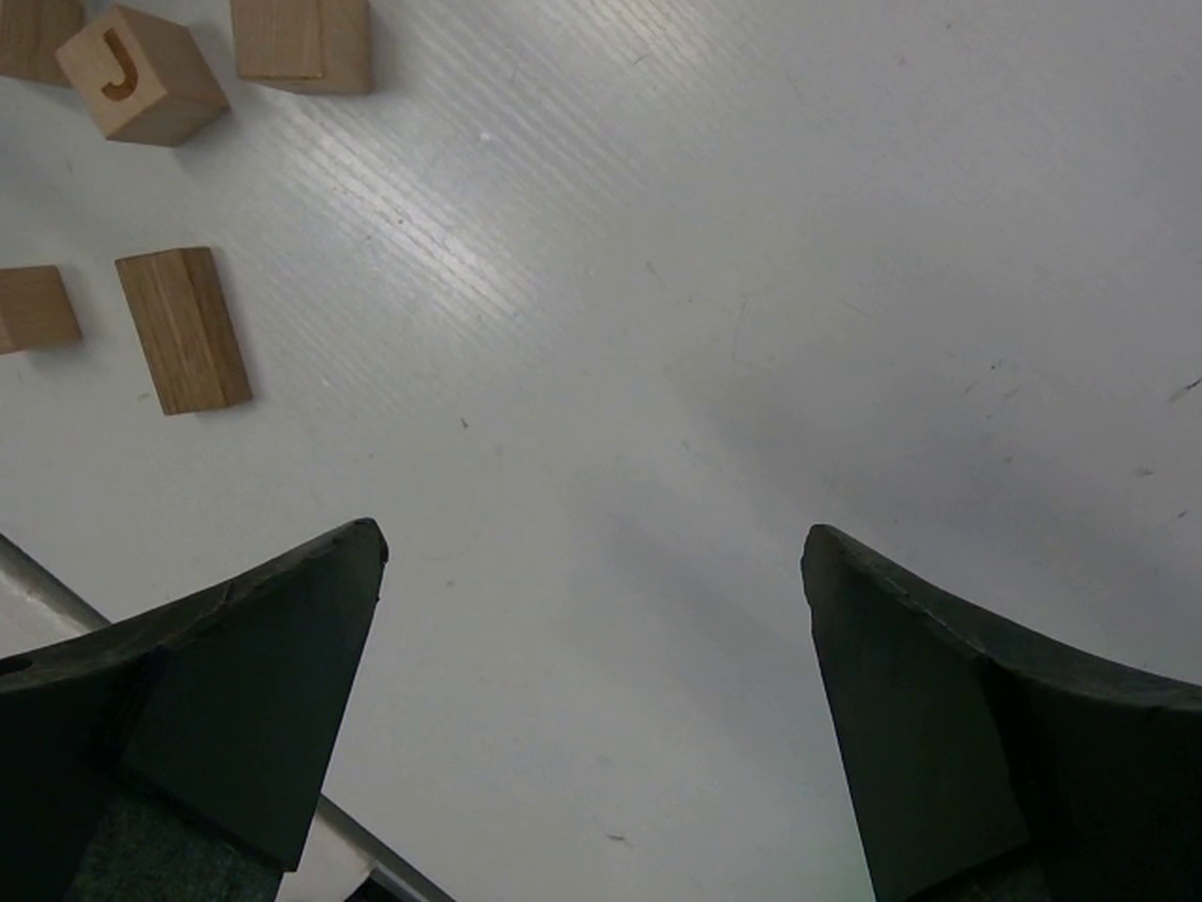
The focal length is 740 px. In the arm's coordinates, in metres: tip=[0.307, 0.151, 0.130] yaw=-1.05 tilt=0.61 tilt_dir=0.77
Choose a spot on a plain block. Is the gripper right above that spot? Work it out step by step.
Plain block: at (293, 46)
Spot straight below the gripper: (662, 406)
Offset right in the image ≈ -0.108 m
Offset up in the image ≈ 0.114 m
Image right, in the arm's axes = (cos(yaw), sin(yaw)) = (cos(-1.05), sin(-1.05)) = (0.498, -0.867)
Image up, in the arm's axes = (-sin(yaw), cos(yaw)) = (0.867, 0.498)
Move = offset right * image right + offset up * image up = -0.108 * (0.498, -0.867) + 0.114 * (0.867, 0.498) = (0.045, 0.150) m
Goal = tip + move = (0.307, 0.151) + (0.045, 0.150) = (0.352, 0.301) m
Distance to move = sqrt(0.045^2 + 0.150^2) = 0.157 m
Lined up (within 0.02 m)? 0.157 >= 0.02, so no
